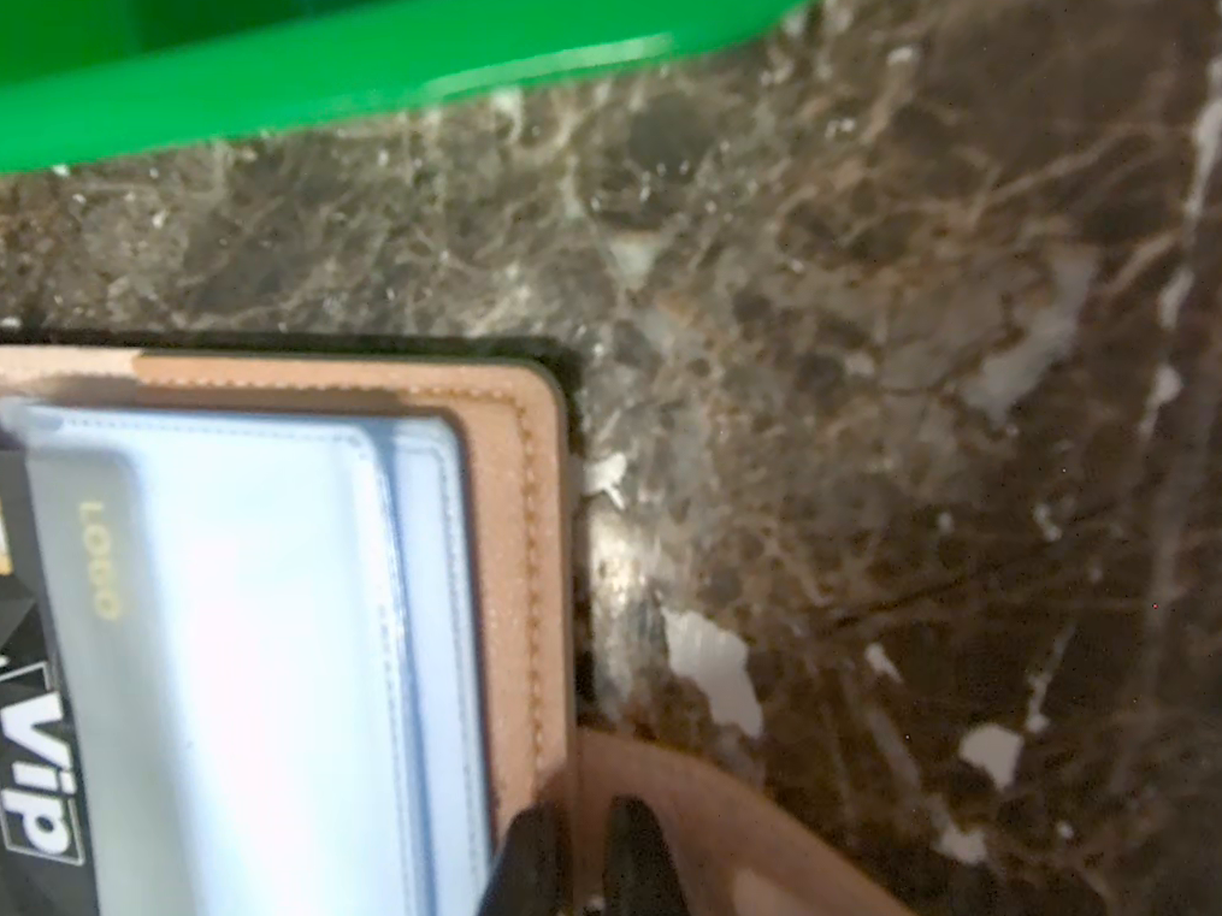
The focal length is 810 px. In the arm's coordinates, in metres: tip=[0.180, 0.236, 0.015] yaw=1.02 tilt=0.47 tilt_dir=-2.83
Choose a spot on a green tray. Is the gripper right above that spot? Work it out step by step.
Green tray: at (303, 96)
Spot straight below the gripper: (581, 817)
Error right in the image ≈ -0.001 m
Error up in the image ≈ 0.073 m
Image right, in the arm's axes = (cos(yaw), sin(yaw)) = (cos(1.02), sin(1.02)) = (0.523, 0.852)
Image up, in the arm's axes = (-sin(yaw), cos(yaw)) = (-0.852, 0.523)
Move = error right × image right + error up × image up = -0.001 × (0.523, 0.852) + 0.073 × (-0.852, 0.523) = (-0.063, 0.037) m
New position = tip + move = (0.180, 0.236) + (-0.063, 0.037) = (0.117, 0.273) m
Length of the move = √((-0.063)² + 0.037²) = 0.073 m
Lined up (within 0.02 m)? 0.073 ≥ 0.02, so no
